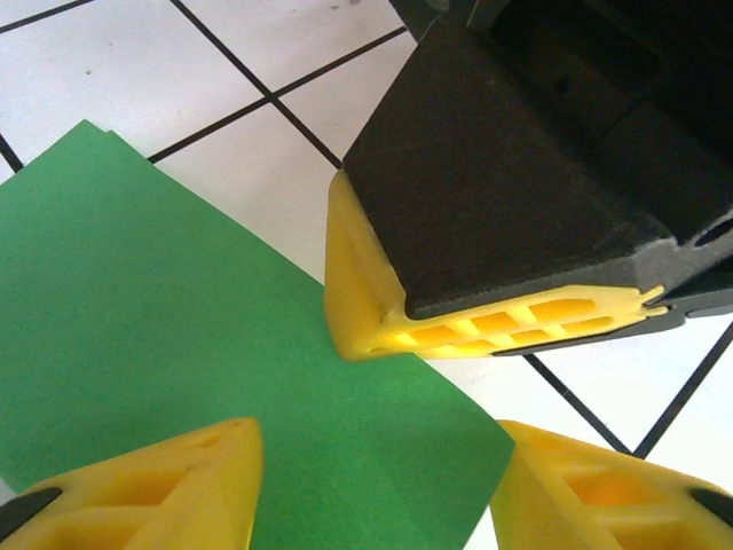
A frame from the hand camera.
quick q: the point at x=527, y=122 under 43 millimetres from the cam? nope
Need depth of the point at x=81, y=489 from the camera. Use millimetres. approx. 64 millimetres
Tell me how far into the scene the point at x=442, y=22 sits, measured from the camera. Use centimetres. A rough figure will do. approx. 8 centimetres
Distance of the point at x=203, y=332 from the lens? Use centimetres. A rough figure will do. approx. 15 centimetres
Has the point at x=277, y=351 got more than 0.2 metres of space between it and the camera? nope
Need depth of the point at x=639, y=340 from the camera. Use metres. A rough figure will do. approx. 0.17 metres
